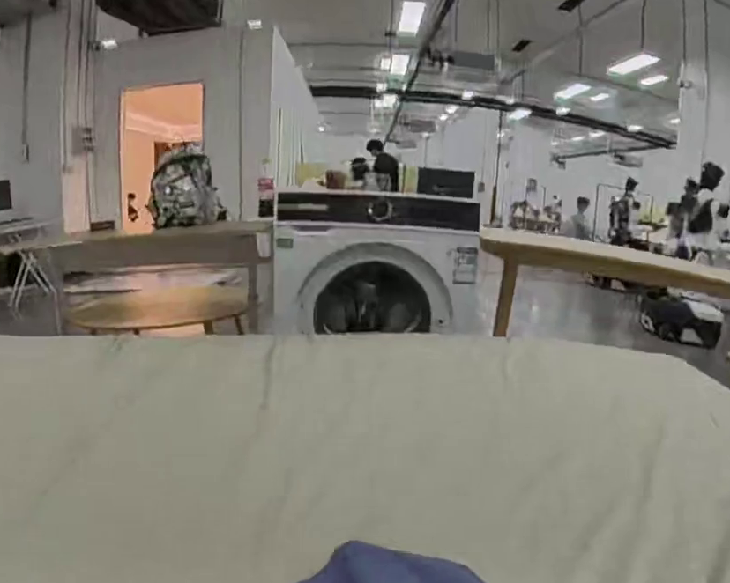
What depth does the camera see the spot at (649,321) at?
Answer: around 3.92 m
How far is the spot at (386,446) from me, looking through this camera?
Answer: around 0.51 m
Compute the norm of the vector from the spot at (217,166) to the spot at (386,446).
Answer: around 6.23 m
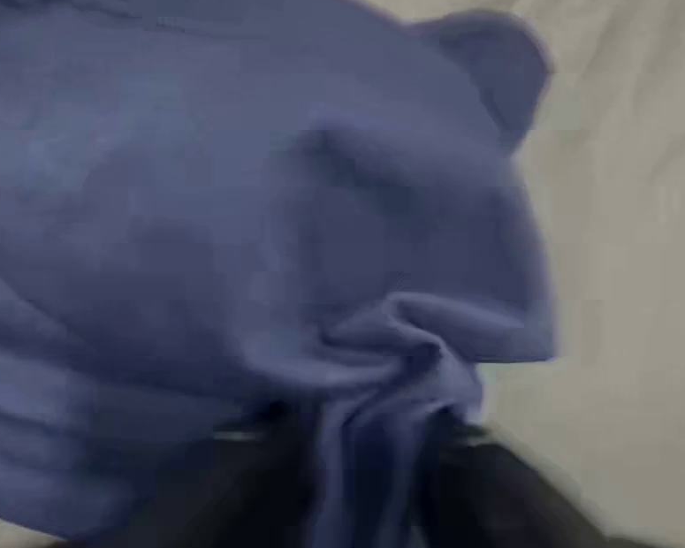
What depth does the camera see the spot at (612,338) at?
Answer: around 0.14 m
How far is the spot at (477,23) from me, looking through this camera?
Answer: around 0.16 m
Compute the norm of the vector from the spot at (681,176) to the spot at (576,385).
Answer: around 0.09 m
